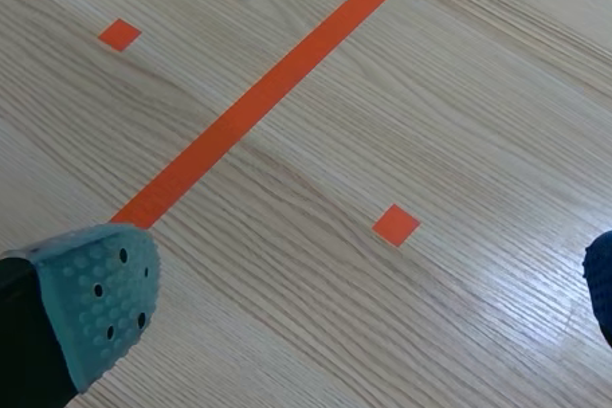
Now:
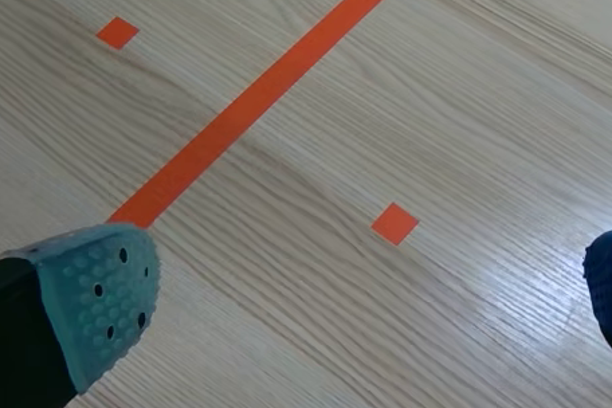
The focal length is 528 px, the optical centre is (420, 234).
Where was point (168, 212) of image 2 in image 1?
[169, 214]
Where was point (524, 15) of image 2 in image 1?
[524, 17]
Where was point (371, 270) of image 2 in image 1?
[372, 272]
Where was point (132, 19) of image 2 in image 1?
[134, 21]
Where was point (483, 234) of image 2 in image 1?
[484, 235]
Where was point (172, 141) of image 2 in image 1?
[174, 143]
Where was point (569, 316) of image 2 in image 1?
[569, 317]
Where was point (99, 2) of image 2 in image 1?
[101, 3]
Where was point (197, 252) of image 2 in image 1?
[199, 254]
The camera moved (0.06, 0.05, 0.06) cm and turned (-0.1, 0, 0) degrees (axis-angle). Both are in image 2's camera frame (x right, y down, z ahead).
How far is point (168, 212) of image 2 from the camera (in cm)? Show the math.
Same point in image 1: (169, 214)
Lens distortion: small
Without the rotation = (169, 214) rotated by (0.1, 0, 0) degrees = (169, 213)
Parallax in x = 169 − 168 = 1 px, too small to triangulate
Depth ≈ 28.7 cm
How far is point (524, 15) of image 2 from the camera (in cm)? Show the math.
Same point in image 1: (524, 17)
Lens distortion: small
Without the rotation = (524, 17) rotated by (0.1, 0, 0) degrees = (524, 16)
Parallax in y = 16 − 15 = 1 px, too small to triangulate
Depth ≈ 36.8 cm
